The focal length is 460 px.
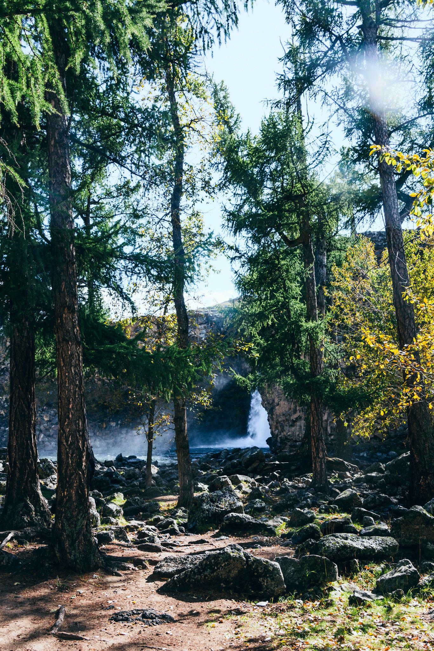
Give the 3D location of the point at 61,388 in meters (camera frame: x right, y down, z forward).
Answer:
(-2.42, 0.98, 7.07)

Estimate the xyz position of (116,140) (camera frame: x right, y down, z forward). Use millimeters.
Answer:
(-2093, -3864, 9523)

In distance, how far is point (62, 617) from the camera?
5.18 metres

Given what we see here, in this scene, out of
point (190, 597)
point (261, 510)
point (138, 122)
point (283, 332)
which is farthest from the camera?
point (283, 332)

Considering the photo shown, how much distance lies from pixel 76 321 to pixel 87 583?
3.84 meters

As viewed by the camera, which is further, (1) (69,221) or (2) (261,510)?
(2) (261,510)

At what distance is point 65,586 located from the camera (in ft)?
20.4

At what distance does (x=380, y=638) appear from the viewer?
4.91 m

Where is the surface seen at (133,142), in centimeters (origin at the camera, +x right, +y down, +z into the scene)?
(-173, -380, 944)

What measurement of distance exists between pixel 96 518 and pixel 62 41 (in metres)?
9.05

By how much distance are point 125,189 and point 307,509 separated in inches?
354

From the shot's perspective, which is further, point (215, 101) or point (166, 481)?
point (166, 481)

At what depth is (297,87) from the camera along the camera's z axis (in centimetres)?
1309

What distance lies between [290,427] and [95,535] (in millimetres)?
20707

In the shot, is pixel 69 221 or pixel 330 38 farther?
pixel 330 38

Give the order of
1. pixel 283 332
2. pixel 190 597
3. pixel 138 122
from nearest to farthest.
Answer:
1. pixel 190 597
2. pixel 138 122
3. pixel 283 332

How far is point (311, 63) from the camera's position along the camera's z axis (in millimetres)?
12227

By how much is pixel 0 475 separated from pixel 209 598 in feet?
39.1

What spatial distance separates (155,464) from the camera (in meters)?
26.4

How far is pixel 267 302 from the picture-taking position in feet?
54.6

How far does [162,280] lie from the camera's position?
9.26 metres

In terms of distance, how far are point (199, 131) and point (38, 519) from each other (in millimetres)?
10636

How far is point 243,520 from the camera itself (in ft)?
33.9
